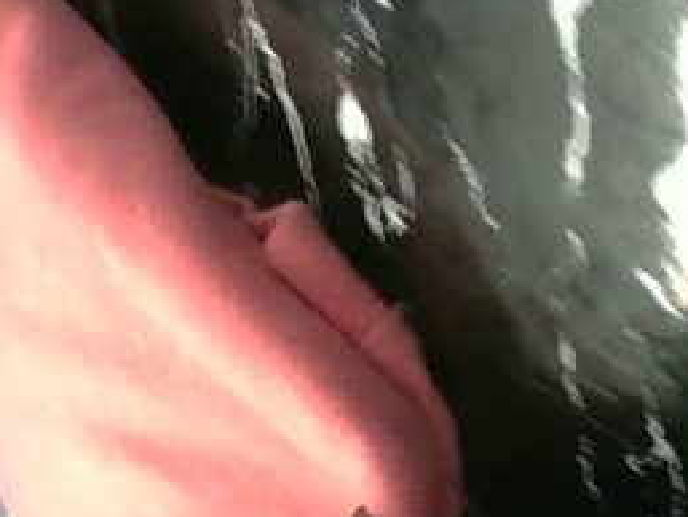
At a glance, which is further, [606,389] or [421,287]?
[421,287]

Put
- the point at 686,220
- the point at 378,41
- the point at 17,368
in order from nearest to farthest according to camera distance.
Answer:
the point at 686,220 → the point at 378,41 → the point at 17,368

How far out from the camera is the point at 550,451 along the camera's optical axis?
0.413 ft

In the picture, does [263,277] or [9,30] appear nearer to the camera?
[263,277]

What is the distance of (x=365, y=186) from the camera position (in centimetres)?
14.3

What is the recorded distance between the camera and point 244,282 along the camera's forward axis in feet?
0.479

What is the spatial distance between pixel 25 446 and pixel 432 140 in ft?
0.426

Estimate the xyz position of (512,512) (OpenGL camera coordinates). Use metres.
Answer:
(0.023, -0.034, -0.138)

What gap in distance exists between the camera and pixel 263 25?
0.153m

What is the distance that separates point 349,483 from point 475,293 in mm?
29

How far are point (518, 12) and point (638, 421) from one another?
4.4 centimetres

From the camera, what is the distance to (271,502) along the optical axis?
0.501ft

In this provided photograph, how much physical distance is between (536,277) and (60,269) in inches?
3.48

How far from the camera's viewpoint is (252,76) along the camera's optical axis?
0.525ft

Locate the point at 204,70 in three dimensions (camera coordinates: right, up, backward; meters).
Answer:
(-0.022, 0.029, -0.175)

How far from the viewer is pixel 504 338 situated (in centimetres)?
12.7

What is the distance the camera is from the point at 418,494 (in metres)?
0.129

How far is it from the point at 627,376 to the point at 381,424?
35mm

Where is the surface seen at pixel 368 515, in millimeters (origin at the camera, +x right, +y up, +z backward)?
(3, -33, -132)

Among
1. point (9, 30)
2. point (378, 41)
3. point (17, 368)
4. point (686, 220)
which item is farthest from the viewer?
point (17, 368)

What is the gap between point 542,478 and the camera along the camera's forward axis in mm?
130
